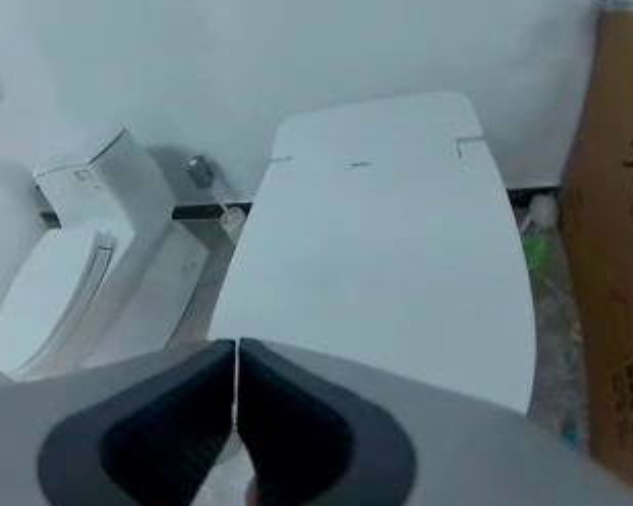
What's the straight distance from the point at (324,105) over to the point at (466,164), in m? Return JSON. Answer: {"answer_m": 0.405}
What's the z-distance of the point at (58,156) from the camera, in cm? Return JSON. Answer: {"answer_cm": 63.3}
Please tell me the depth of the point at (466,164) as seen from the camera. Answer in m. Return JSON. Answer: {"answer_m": 0.487}
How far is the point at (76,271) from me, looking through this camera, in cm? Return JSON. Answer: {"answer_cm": 63.6}
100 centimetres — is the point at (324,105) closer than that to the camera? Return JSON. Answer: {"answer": true}
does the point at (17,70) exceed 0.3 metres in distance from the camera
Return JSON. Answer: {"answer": true}
